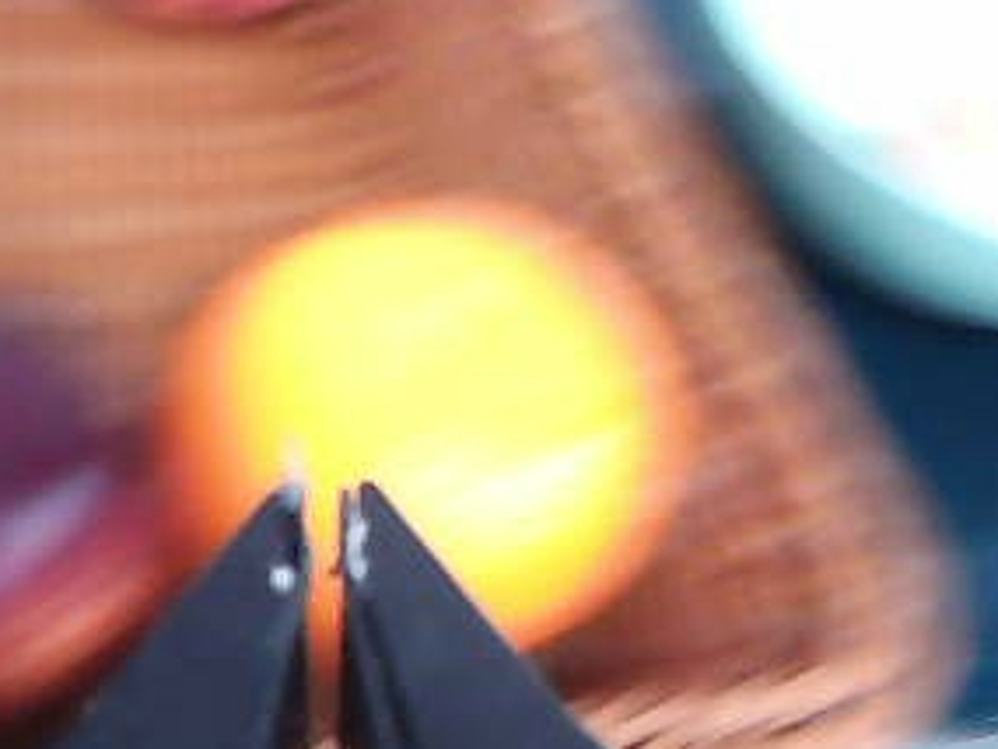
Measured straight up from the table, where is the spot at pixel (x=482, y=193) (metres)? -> 0.031 m.
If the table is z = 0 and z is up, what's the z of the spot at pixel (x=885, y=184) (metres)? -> 0.052 m.
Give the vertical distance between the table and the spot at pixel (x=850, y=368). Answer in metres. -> 0.000 m.
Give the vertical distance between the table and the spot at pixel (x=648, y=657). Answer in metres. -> 0.031 m.
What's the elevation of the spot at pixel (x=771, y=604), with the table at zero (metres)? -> 0.052 m.
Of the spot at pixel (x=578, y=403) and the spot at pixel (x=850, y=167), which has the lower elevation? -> The spot at pixel (x=850, y=167).
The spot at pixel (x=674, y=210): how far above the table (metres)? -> 0.063 m.
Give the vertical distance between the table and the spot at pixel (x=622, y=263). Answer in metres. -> 0.051 m.
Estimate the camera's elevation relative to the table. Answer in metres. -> 0.262 m.
